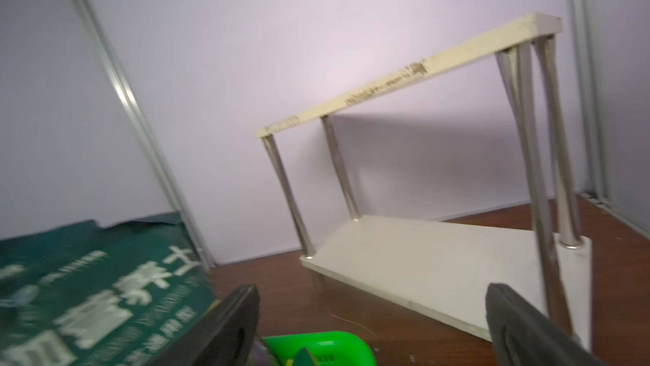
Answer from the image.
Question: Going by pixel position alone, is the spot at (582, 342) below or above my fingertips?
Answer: Below.

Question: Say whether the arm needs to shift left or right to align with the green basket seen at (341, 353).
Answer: Left.

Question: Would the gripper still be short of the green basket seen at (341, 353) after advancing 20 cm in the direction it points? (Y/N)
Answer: N.

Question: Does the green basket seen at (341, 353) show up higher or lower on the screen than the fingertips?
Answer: Lower.

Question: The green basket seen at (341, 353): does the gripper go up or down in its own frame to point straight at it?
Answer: Down.

